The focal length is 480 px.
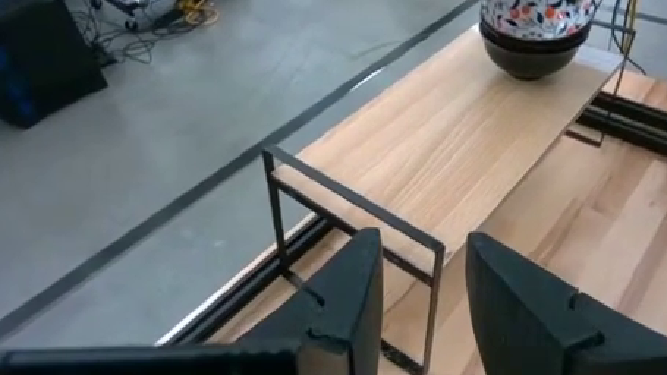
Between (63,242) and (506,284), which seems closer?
(506,284)

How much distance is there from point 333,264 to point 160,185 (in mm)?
2066

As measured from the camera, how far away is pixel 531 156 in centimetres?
44.7

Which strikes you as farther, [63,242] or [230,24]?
[230,24]

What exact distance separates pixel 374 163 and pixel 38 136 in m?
2.391

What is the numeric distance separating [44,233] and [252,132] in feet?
2.914

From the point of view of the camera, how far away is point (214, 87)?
2.519 meters

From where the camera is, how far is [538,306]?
0.224ft

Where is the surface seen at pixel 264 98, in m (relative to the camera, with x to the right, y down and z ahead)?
(-0.336, -0.442, 2.394)

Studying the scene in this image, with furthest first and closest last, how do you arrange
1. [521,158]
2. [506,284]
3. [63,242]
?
[63,242]
[521,158]
[506,284]

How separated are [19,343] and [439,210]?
64.82 inches

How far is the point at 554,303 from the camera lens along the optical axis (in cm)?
6.8

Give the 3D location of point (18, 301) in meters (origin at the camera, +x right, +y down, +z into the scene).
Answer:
(-1.047, 0.378, 1.715)

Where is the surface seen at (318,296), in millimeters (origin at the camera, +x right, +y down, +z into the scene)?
(-2, 17, 74)

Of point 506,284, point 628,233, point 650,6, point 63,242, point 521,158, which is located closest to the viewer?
point 506,284

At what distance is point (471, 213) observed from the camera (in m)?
0.412

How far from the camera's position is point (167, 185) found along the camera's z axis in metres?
2.025

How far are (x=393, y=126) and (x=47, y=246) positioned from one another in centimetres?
178.6

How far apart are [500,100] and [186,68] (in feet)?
8.083

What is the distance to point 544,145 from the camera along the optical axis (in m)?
0.454

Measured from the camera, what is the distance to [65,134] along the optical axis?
93.41 inches

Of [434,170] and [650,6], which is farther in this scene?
[650,6]

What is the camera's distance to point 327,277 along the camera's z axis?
0.081 meters
